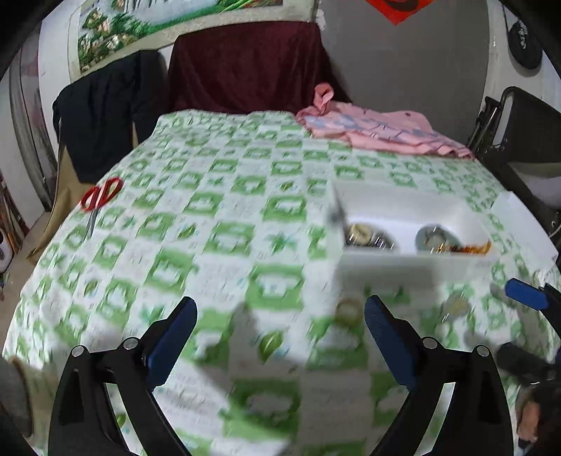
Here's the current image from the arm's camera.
**Let me know the depth of the point at (401, 245). A rough figure will do.**
20 cm

**Please tell me the depth of the point at (209, 170) as seen from the camera. A rough figure will do.**
29 cm

**How far is the point at (409, 245) from where the picture was taken? A rough figure will do.**
20 cm

**What's the camera's distance to the point at (398, 272)? A rough figure will do.**
15 cm

**The point at (206, 218) — depth? A rough figure will do.**
22 cm

**What's the camera's distance to the point at (101, 171)? A rough figure will do.**
58 cm

**distance from the point at (101, 171) to the point at (209, 170)? A rough figure will do.**
67 cm

**How distant is the point at (401, 245) from the point at (398, 272)? A rough figure will do.**
6 cm

